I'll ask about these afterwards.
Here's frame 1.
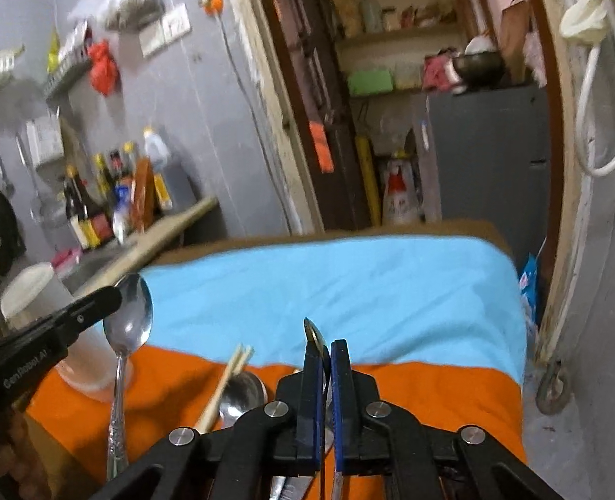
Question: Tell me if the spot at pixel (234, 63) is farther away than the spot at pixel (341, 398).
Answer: Yes

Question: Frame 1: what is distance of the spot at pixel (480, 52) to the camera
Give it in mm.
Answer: Approx. 787mm

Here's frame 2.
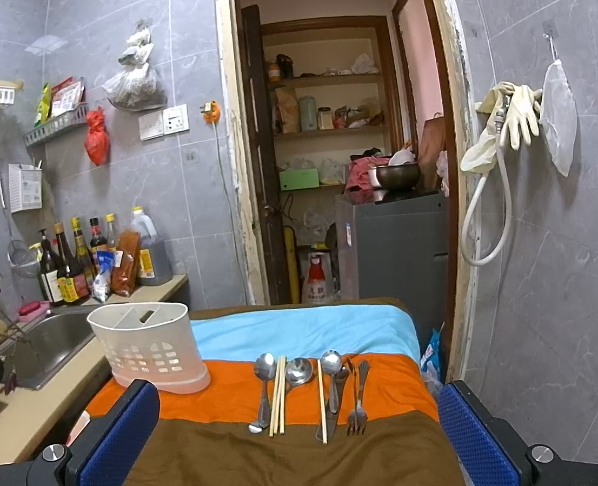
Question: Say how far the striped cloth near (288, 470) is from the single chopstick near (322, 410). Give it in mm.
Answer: Approx. 106mm

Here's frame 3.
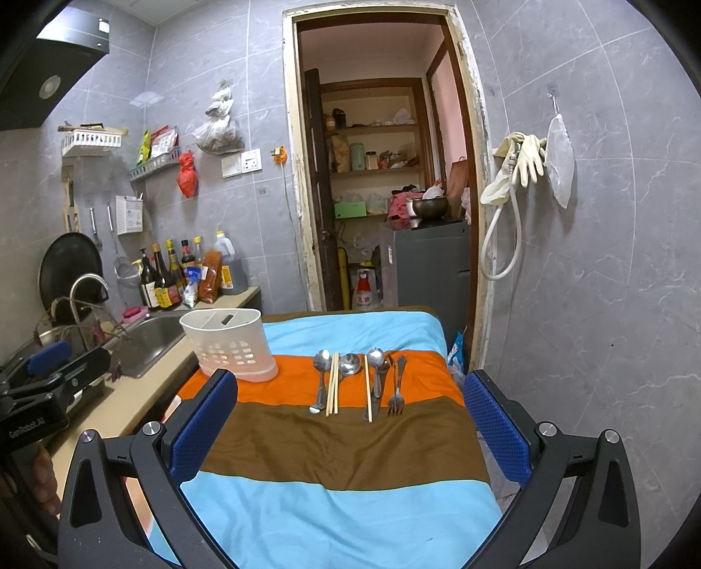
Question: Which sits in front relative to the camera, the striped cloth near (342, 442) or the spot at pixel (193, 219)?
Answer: The striped cloth near (342, 442)

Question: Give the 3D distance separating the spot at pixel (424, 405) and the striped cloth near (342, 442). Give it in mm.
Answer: Approx. 140mm

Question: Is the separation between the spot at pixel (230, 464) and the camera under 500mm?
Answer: Yes

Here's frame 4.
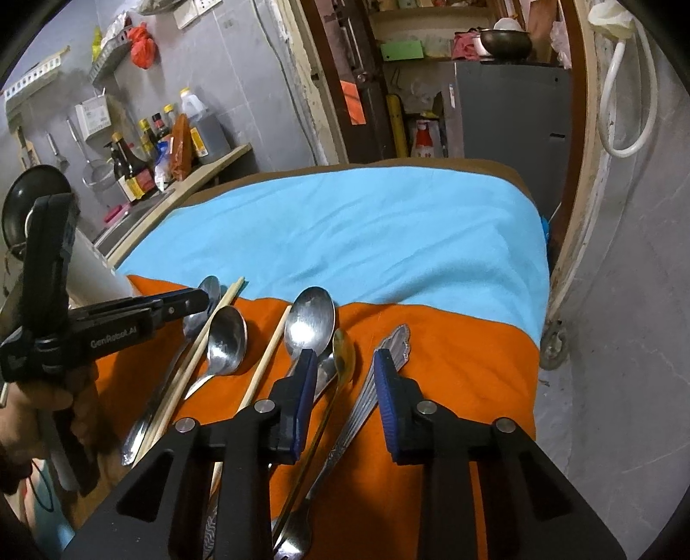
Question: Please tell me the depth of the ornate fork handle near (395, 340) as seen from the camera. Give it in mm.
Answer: Approx. 141mm

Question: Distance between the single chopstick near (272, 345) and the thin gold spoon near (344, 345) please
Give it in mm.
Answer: Approx. 46mm

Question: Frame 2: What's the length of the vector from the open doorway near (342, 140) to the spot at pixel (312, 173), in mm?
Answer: Approx. 376mm

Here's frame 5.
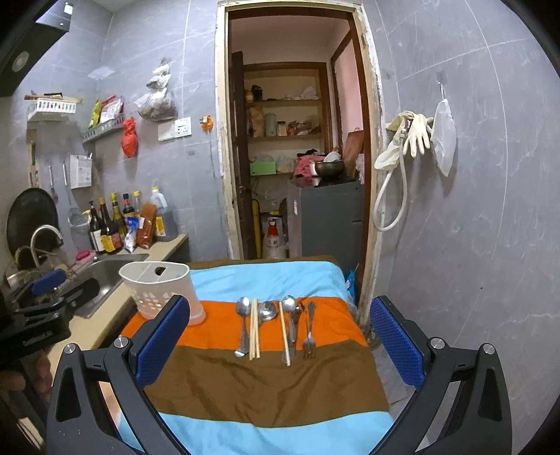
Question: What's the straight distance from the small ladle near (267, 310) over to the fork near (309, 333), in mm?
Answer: Approx. 103mm

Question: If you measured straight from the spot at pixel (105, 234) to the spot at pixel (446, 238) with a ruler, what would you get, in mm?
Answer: Approx. 1398mm

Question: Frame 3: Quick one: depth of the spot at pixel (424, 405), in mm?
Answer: Approx. 377mm

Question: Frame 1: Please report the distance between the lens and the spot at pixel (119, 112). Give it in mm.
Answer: Approx. 746mm

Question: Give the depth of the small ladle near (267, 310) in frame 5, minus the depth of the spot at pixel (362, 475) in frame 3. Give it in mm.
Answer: 175mm

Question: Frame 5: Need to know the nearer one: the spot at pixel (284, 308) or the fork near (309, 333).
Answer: The fork near (309, 333)

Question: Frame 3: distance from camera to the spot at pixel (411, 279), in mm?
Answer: Approx. 1388mm

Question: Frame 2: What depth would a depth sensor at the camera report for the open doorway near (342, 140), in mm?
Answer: Approx. 2222mm

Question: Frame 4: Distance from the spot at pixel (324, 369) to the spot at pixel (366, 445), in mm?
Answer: Approx. 48mm

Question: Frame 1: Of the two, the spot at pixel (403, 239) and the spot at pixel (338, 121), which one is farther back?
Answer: The spot at pixel (338, 121)

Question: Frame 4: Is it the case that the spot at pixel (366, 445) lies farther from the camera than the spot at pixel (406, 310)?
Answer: No

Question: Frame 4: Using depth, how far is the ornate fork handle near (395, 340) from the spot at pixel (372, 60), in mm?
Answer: Approx. 1437mm

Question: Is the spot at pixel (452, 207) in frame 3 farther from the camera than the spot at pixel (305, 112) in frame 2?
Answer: No

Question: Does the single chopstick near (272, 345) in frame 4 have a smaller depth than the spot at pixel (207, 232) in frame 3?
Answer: Yes

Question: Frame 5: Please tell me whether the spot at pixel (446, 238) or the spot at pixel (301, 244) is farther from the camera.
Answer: The spot at pixel (301, 244)

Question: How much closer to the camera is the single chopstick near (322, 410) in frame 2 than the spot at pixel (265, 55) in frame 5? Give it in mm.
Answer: 1250mm

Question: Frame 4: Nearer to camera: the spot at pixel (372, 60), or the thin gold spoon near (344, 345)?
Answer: The thin gold spoon near (344, 345)

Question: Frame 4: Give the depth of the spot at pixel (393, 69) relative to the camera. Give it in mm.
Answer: Approx. 1238mm

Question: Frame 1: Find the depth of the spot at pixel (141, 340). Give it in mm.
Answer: Approx. 188mm

